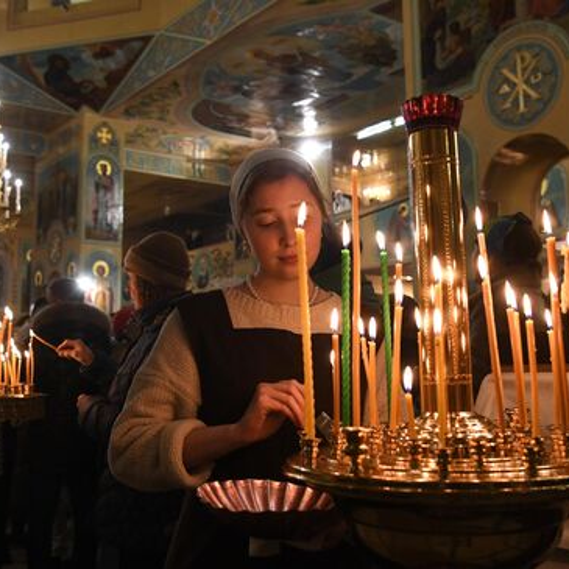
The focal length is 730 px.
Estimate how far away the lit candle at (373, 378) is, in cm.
103.4
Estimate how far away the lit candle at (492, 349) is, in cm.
97.9
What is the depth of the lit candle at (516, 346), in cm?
95.6
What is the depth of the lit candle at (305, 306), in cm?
94.1
